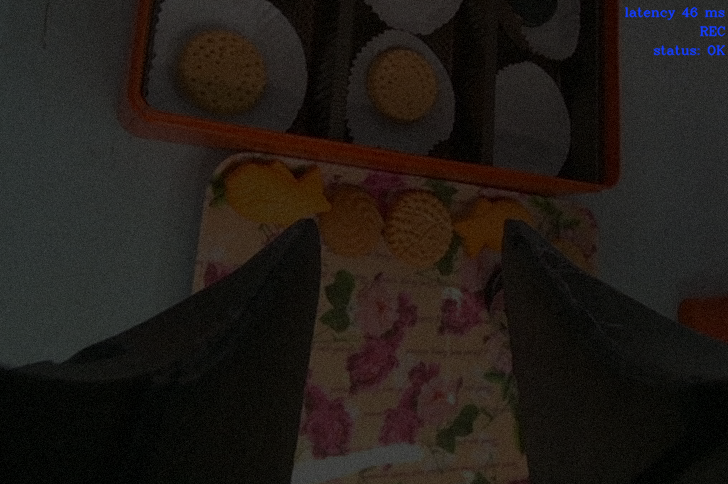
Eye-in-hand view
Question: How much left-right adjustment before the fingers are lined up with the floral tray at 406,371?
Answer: 0.2 in left, roughly.

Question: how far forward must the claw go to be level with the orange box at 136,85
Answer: The orange box at 136,85: 4.9 in.

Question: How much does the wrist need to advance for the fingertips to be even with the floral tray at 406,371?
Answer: Close to 2.5 in.

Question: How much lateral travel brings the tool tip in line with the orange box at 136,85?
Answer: Best guess: 5.0 in left.

